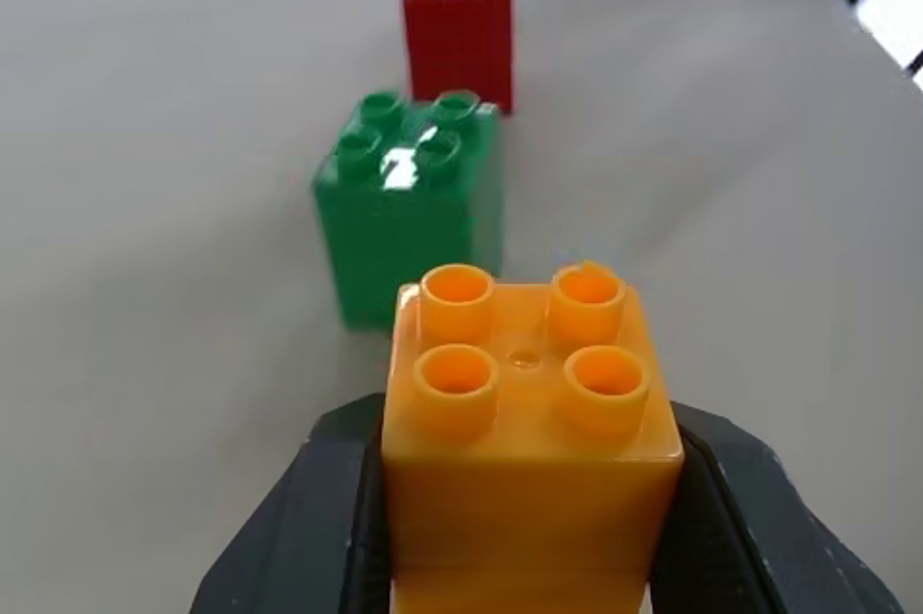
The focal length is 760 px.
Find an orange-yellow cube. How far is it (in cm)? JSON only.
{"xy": [534, 446], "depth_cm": 7.9}
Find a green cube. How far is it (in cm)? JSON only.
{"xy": [407, 187], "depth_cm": 14.9}
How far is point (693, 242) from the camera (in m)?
0.187
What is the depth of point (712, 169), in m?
0.209
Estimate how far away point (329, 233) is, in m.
0.159
